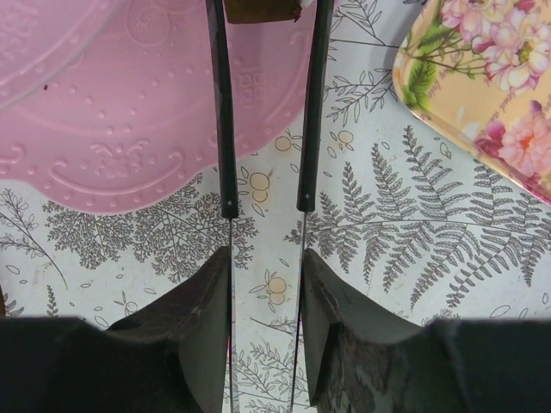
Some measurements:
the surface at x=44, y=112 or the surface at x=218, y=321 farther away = surface at x=44, y=112
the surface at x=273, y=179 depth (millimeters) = 205
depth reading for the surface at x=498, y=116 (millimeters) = 196
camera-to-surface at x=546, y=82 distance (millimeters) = 193
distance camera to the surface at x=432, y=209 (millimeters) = 207
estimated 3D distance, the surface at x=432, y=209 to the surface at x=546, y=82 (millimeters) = 85
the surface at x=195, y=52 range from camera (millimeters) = 193
